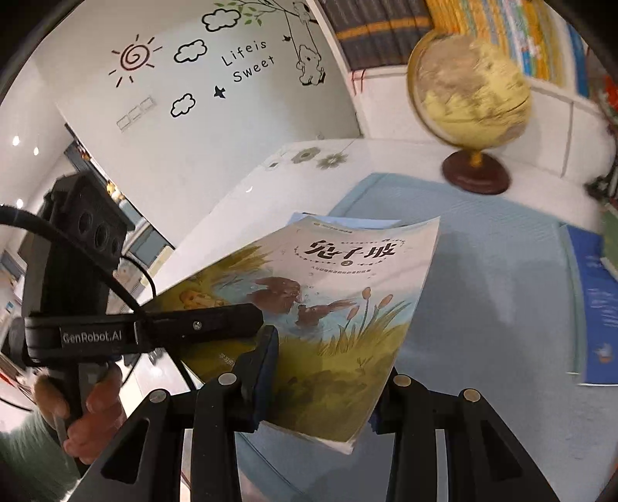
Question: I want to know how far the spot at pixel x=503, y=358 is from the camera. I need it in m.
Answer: ~0.162 metres

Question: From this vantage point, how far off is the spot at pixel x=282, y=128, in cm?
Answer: ~153.0 centimetres

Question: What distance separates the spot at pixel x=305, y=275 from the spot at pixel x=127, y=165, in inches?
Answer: ~54.1 inches

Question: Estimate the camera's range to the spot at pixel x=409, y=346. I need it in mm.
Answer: ~214 millimetres

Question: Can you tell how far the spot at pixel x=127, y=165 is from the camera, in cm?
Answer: ~91.5 centimetres

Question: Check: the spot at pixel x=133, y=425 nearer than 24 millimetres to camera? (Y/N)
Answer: N

